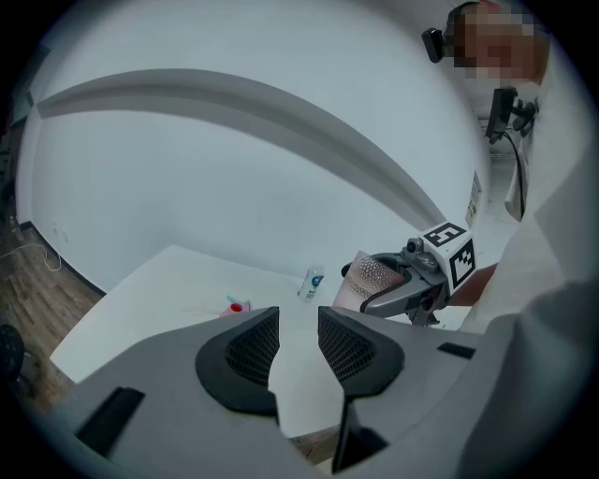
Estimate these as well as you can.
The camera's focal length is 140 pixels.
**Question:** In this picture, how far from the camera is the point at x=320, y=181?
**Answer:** The camera is 65.5 cm from the point at x=320, y=181.

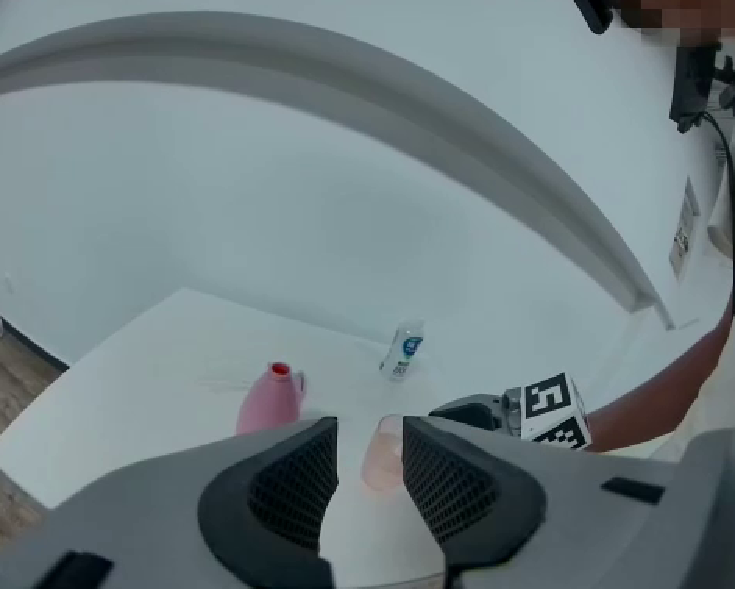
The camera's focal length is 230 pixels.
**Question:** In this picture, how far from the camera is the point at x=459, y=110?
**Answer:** The camera is 52.2 cm from the point at x=459, y=110.

